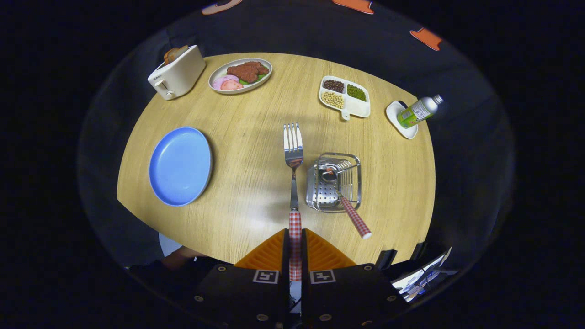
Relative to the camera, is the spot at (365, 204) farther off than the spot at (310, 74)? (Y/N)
N

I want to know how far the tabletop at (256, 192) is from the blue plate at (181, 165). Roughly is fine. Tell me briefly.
About 8 inches apart.

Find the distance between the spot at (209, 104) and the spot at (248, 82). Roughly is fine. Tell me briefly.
Around 5 inches, point to point.

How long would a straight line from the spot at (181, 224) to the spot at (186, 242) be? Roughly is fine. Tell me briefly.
Somewhere around 2 inches.

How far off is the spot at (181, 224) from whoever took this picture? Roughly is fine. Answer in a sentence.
The depth is 10 inches.

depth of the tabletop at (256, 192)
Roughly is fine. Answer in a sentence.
It's 12 inches away.

